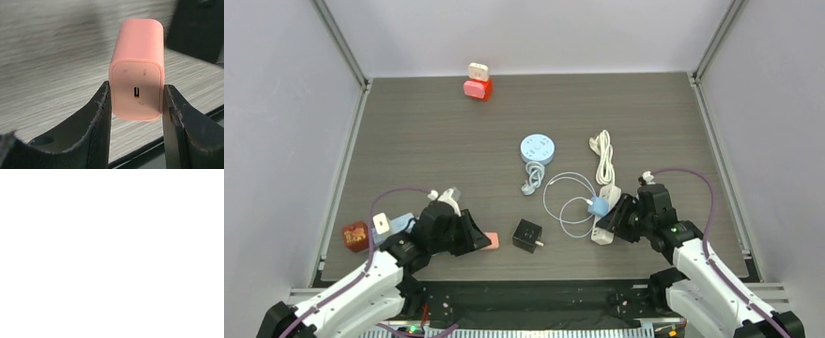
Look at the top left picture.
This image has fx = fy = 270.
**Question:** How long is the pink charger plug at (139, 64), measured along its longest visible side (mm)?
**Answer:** 59

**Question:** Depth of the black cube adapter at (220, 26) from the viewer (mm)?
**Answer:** 191

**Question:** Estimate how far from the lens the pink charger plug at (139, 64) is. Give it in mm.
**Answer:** 126

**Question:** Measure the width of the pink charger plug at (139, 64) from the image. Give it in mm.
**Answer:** 26

